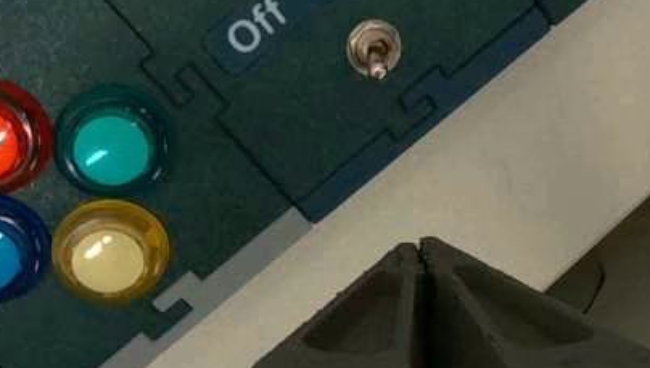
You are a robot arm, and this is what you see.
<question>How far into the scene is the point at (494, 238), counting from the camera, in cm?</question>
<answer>34 cm</answer>
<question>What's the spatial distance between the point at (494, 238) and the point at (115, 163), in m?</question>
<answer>0.20 m</answer>
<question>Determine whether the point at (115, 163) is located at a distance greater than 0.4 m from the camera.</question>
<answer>No</answer>
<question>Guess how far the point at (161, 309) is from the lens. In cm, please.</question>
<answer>22 cm</answer>
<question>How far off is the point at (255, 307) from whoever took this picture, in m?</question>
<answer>0.33 m</answer>
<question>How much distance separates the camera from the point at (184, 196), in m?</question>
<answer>0.21 m</answer>
